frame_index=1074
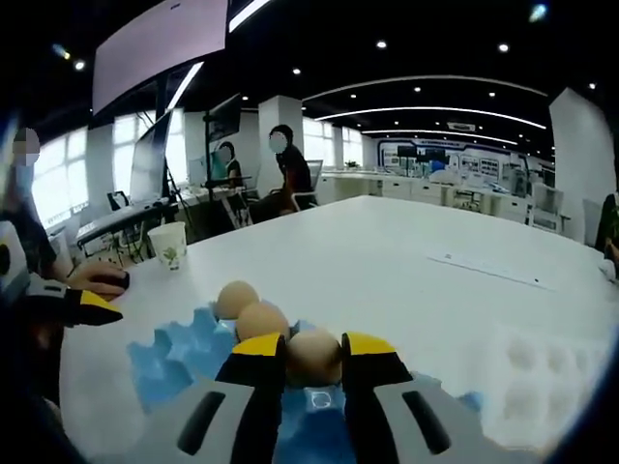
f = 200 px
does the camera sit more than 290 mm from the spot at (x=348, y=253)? yes
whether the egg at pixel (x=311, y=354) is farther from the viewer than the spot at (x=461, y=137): no
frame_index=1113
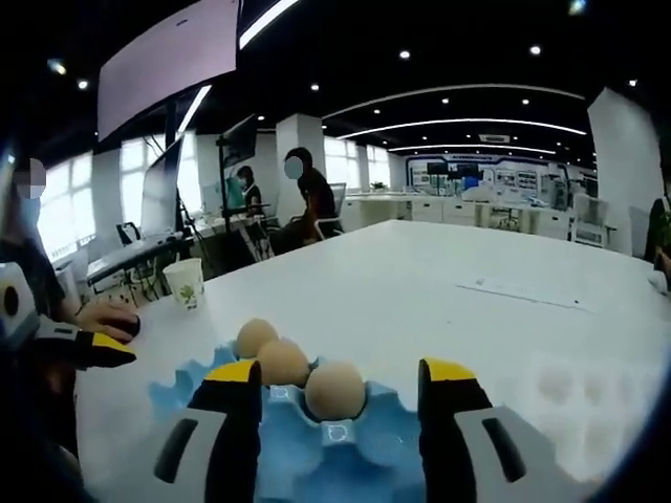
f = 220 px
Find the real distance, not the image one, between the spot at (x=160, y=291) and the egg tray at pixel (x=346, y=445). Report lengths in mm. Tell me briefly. Just about 2466 mm.
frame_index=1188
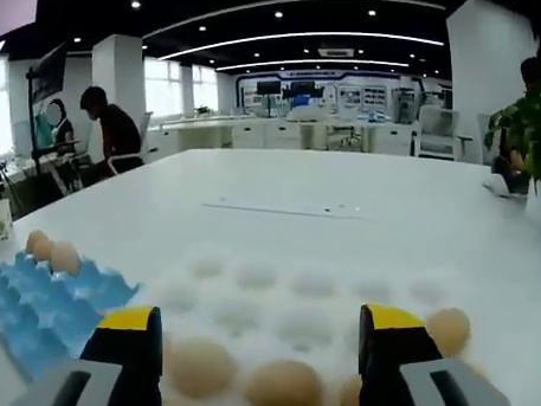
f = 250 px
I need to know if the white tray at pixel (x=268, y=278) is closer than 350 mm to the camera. yes
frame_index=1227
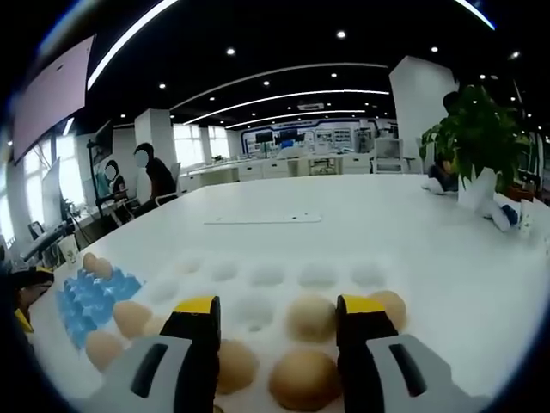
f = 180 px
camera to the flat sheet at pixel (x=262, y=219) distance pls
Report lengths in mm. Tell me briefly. Estimated at 426 mm.
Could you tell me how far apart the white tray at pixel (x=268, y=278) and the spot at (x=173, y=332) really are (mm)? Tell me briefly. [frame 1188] Best guess: 98 mm.
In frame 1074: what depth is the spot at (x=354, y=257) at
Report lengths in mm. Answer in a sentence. The depth is 347 mm.
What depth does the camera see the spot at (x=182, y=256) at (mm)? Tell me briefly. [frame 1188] Estimated at 252 mm.
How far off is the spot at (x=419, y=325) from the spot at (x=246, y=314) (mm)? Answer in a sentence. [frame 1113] It comes to 243 mm.
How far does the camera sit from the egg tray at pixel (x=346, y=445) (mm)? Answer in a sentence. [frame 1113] Its depth is about 88 mm.
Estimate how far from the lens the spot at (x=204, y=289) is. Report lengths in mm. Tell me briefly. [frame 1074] 261 mm from the camera.
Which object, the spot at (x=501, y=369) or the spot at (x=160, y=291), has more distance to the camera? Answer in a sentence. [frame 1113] That's the spot at (x=160, y=291).
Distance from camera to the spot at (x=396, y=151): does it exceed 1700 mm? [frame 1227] yes
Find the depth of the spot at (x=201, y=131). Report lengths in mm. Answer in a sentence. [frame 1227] I'd estimate 5423 mm.
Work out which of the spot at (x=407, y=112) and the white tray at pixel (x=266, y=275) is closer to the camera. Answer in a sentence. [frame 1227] The white tray at pixel (x=266, y=275) is nearer.
